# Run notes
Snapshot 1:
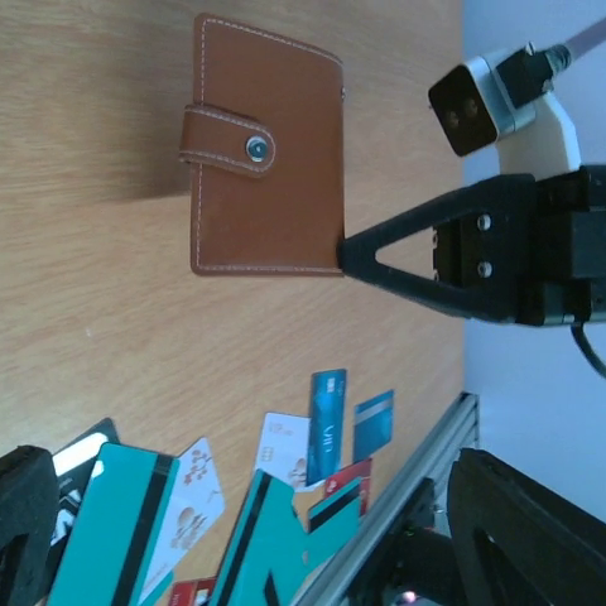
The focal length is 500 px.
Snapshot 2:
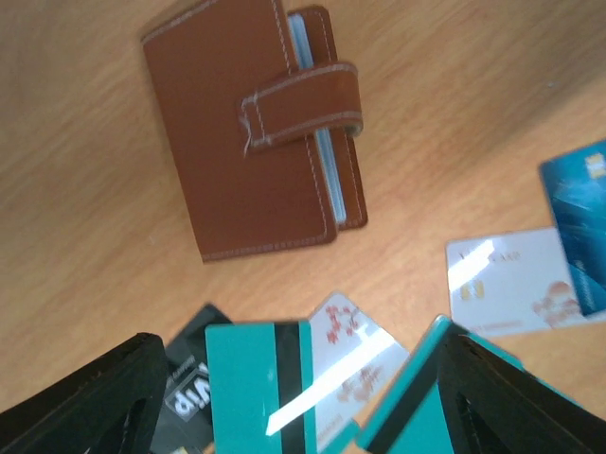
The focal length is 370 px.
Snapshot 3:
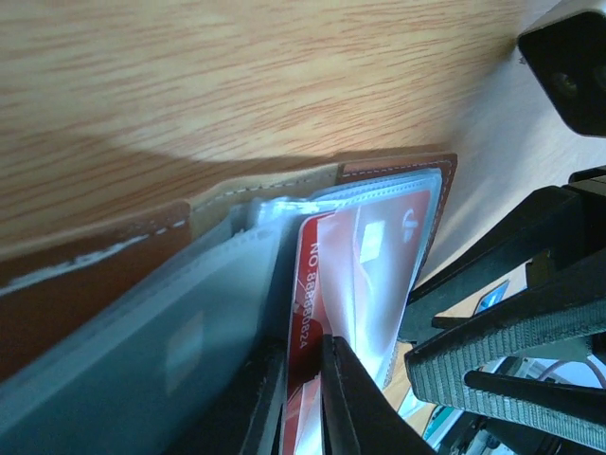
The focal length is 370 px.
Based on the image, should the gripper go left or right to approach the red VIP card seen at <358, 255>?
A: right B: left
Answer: A
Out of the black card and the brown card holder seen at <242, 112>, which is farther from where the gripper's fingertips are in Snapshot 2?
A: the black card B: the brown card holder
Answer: A
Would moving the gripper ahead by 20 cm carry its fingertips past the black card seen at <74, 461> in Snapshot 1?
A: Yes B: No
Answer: A
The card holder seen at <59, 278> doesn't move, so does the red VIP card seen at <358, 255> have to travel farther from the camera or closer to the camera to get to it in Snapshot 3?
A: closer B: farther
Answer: A
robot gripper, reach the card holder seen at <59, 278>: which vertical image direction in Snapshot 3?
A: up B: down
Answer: A
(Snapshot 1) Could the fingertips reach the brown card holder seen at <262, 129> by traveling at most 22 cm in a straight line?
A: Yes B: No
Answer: A
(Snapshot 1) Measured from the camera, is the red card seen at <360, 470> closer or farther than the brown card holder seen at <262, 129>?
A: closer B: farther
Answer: B
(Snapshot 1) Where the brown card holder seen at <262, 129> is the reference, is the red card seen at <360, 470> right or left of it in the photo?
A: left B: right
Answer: B
